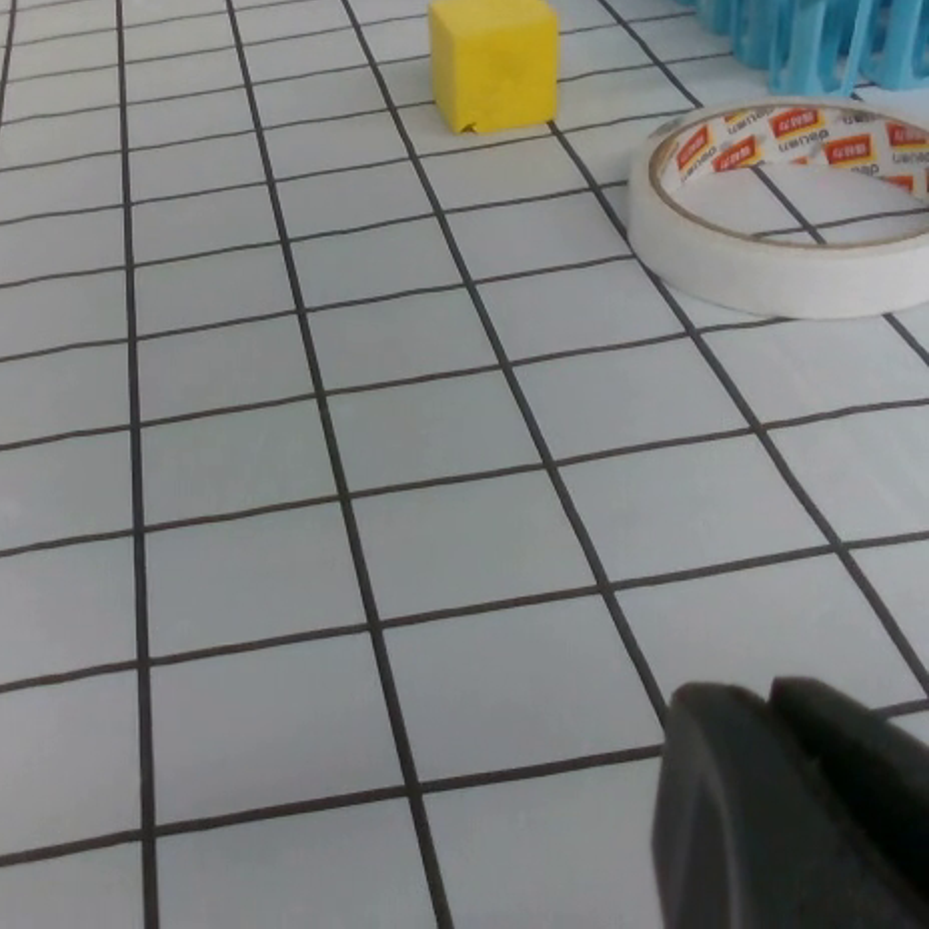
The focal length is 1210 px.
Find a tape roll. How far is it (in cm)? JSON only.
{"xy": [783, 207], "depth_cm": 39.6}
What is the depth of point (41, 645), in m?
0.289
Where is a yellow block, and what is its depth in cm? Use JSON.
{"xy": [493, 53], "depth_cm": 44.1}
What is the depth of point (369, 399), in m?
0.347
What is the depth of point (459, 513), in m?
0.307
